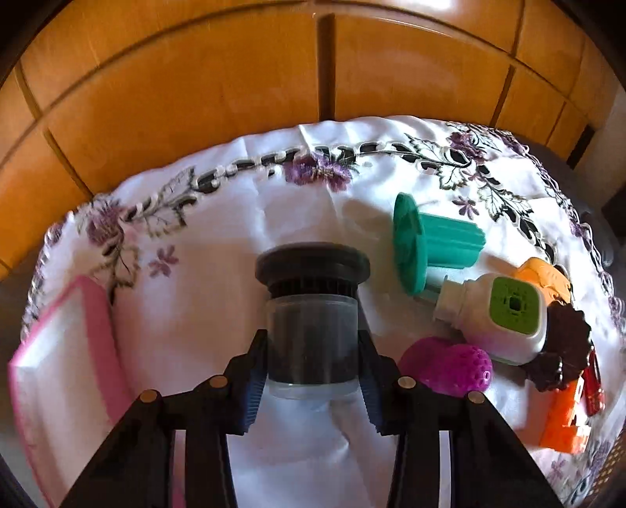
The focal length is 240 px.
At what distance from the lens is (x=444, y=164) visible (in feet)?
0.689

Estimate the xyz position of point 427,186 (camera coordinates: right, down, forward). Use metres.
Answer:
(0.108, -0.080, 0.193)

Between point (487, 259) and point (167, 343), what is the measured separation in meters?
0.245

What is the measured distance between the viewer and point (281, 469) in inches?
3.78

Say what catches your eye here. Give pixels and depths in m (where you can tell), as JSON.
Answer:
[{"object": "white embroidered cloth", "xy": [219, 250], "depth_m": 0.161}, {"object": "black ribbed cap", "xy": [312, 263], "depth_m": 0.101}, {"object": "pink-rimmed white tray", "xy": [62, 367]}]

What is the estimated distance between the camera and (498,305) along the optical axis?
0.337ft

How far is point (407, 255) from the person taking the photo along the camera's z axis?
13.9cm

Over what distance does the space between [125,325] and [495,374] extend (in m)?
0.264

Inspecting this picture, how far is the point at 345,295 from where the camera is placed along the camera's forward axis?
104 mm

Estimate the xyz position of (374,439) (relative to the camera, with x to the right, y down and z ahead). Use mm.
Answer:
(34, 90, 104)

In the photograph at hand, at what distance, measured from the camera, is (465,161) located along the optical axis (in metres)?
0.215

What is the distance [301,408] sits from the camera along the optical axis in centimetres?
11.4

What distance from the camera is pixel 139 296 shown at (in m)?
0.144

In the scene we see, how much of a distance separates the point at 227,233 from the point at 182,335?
79 millimetres

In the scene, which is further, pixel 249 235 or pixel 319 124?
pixel 319 124

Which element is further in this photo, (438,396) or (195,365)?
(195,365)

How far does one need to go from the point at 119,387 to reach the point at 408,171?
0.946 ft

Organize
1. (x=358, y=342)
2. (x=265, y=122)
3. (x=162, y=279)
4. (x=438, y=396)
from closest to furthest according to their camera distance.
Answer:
(x=438, y=396) → (x=358, y=342) → (x=162, y=279) → (x=265, y=122)
